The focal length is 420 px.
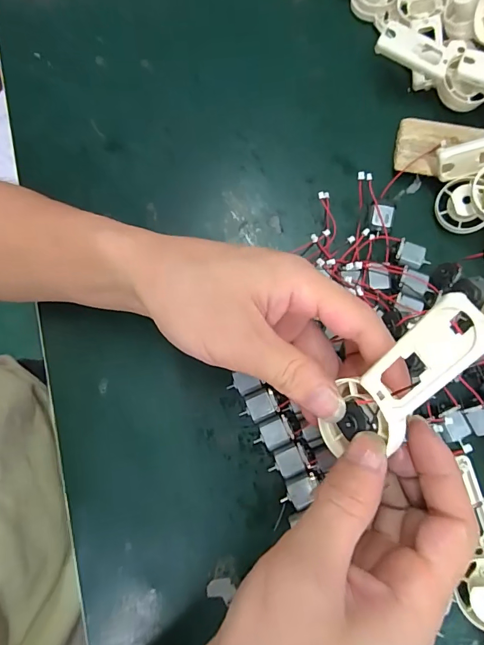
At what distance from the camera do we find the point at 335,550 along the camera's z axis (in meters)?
0.16

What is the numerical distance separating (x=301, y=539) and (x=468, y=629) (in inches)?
6.99

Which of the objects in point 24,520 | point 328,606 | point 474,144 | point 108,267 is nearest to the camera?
point 328,606

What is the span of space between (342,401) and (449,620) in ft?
0.58

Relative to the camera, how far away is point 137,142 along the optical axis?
0.35 metres

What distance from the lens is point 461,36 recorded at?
312 millimetres

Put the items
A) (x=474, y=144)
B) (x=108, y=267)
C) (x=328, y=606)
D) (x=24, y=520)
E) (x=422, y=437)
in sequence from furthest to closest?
(x=24, y=520) > (x=474, y=144) > (x=108, y=267) > (x=422, y=437) > (x=328, y=606)

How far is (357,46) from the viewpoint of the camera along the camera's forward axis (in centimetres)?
34.7

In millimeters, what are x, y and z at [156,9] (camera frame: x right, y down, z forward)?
(-78, -290, 379)

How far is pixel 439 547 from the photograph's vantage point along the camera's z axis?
0.530 feet

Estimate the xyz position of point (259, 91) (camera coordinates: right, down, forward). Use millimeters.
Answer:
(15, -196, 344)

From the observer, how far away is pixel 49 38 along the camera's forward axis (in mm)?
379

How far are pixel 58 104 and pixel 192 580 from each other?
0.39 m

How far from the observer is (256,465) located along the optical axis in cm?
28.3

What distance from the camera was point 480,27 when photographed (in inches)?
11.59

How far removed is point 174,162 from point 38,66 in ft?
0.53

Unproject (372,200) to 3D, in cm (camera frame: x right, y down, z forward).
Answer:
(9.8, -9.1, 30.2)

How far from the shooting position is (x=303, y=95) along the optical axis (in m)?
0.34

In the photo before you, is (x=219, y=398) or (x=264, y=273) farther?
(x=219, y=398)

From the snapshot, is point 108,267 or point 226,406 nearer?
point 108,267

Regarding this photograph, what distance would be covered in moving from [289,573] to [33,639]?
1.033 ft

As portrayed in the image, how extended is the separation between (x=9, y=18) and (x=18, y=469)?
1.329 ft
